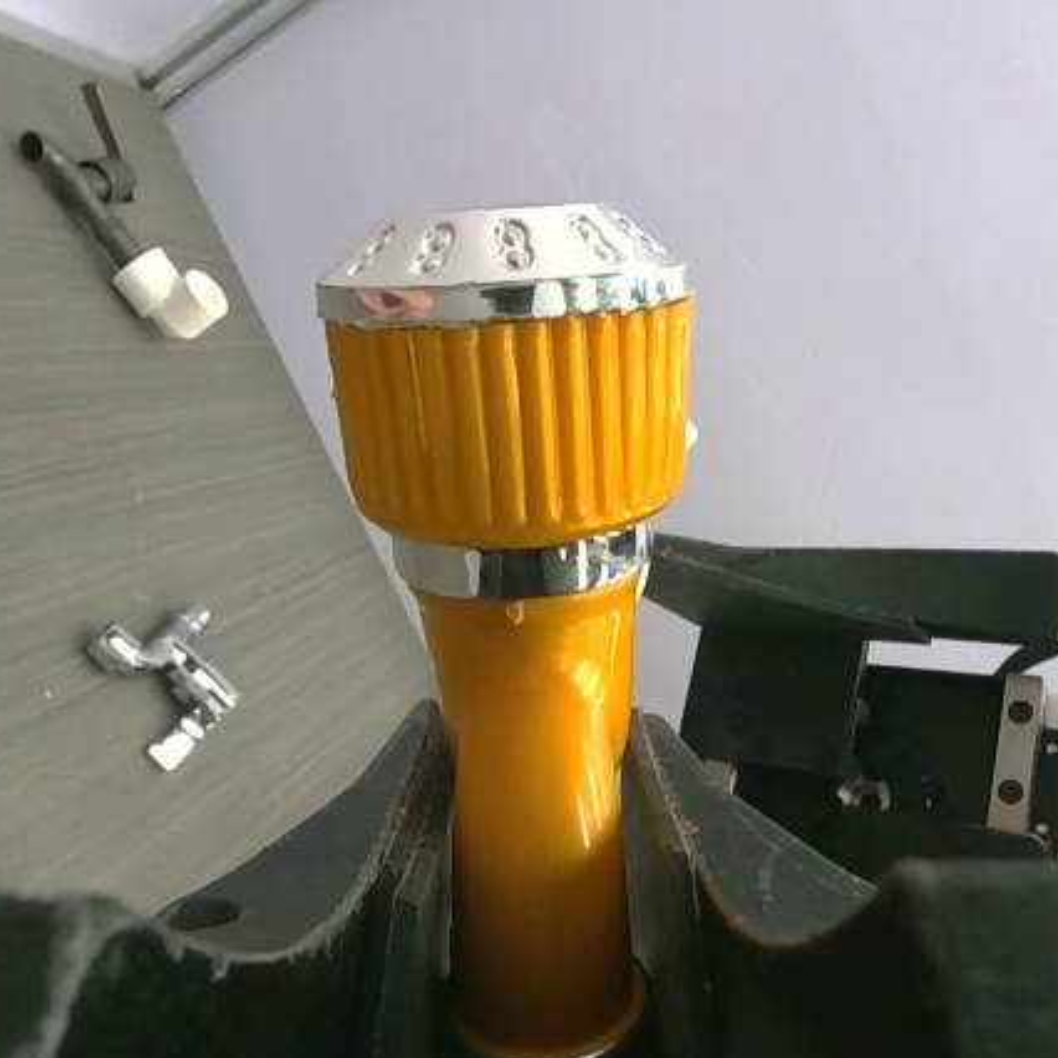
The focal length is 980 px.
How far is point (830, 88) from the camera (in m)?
0.700
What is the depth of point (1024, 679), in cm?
24.2
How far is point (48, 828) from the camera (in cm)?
44.1
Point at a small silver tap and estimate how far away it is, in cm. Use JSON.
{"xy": [170, 651], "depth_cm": 52.8}
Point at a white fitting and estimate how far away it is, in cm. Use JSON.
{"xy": [185, 304], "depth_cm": 63.2}
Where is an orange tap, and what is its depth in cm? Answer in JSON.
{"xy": [510, 346], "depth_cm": 8.5}
